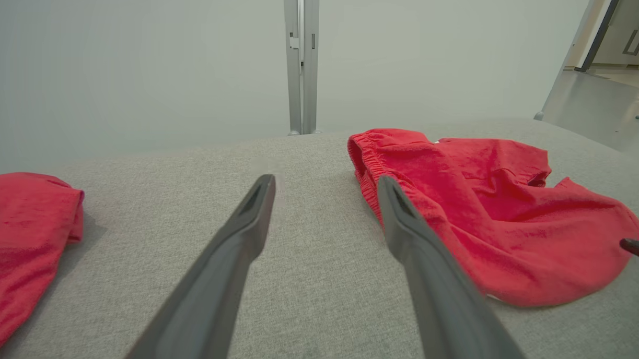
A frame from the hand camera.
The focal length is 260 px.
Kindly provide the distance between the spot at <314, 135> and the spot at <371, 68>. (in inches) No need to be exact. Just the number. 15
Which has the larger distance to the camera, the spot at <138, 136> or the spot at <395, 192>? spot at <138, 136>
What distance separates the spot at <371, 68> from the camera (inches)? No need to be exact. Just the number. 28
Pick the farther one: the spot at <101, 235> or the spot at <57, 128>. spot at <57, 128>
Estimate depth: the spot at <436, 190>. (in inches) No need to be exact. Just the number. 10
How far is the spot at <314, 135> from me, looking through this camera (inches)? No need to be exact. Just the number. 18
